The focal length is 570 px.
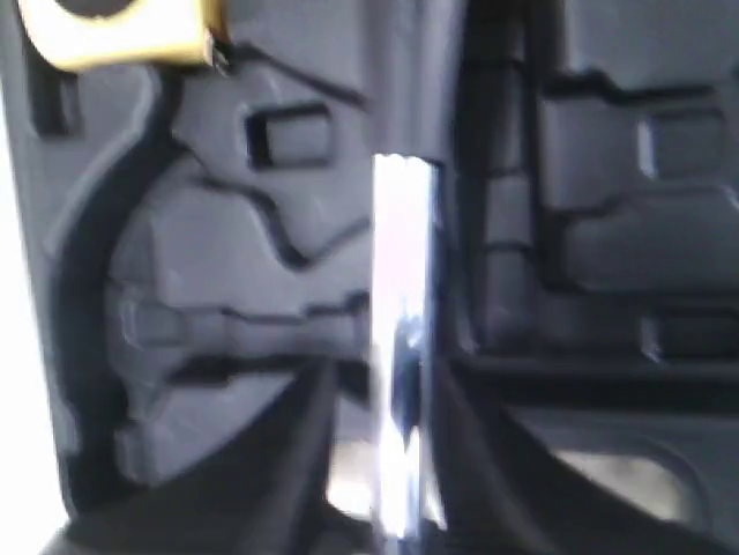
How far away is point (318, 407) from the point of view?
93 mm

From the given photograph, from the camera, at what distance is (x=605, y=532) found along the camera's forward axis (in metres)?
0.059

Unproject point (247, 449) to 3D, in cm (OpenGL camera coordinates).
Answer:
(-1.6, -2.6, -7.7)

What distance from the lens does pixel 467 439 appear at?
86 millimetres

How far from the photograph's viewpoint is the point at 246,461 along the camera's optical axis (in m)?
0.073

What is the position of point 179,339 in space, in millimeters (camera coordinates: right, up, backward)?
(-49, -22, -149)

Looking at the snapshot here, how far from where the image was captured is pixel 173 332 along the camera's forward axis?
14.9 centimetres

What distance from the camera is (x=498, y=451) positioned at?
0.260 ft

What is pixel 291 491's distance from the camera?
69 mm

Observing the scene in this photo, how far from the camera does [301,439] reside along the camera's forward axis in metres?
0.082

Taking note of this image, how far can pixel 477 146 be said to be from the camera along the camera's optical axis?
133 mm

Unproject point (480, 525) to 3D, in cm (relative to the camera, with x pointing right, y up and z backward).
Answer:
(1.5, -3.6, -7.5)
